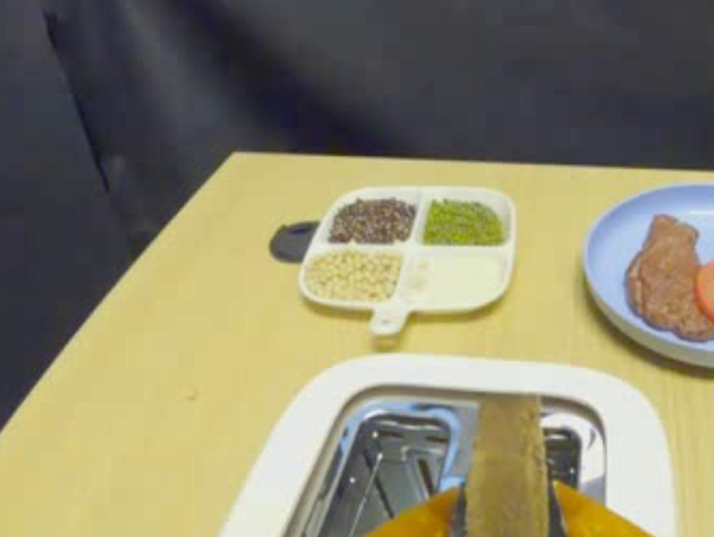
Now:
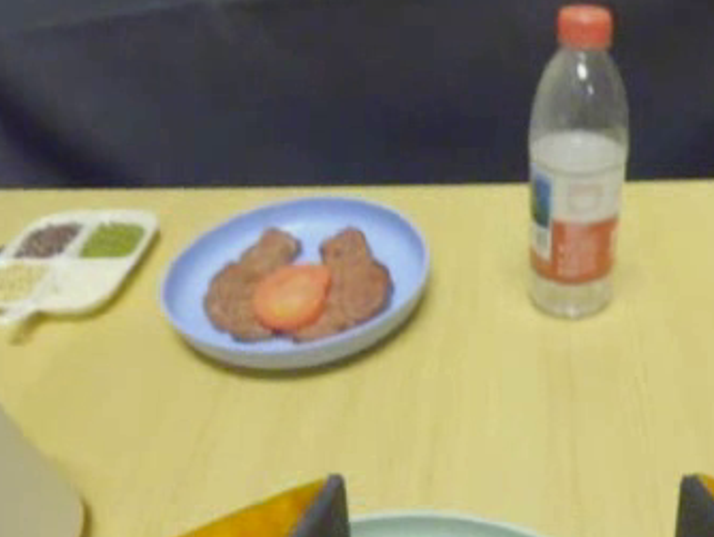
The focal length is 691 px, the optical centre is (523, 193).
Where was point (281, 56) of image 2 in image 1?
[606, 27]
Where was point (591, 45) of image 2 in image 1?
out of view
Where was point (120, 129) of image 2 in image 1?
[402, 91]
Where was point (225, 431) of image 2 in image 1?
out of view
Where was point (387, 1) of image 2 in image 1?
out of view
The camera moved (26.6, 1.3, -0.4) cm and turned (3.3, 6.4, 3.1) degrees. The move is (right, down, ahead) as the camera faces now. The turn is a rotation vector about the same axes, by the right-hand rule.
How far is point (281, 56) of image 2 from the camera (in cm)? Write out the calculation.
Same point in image 1: (606, 27)
Lens distortion: too large to triangulate
Depth by eye ≈ 71.5 cm
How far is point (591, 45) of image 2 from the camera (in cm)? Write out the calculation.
Same point in image 1: out of view, so can't triangulate
Depth by eye ≈ 39.1 cm
